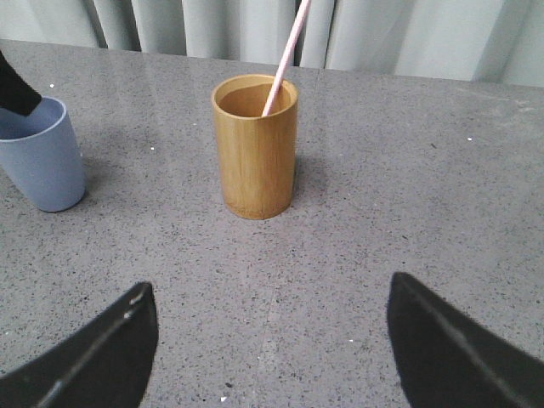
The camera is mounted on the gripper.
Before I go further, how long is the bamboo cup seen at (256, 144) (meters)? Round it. Estimated 0.15 m.
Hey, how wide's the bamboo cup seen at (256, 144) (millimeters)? Around 73 mm, I'd say.
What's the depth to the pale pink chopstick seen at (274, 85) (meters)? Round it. Looks like 0.40 m.
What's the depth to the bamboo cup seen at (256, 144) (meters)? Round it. 0.37 m, roughly.
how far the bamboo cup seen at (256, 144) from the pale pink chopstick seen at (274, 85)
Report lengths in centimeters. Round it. Looks like 7 cm.
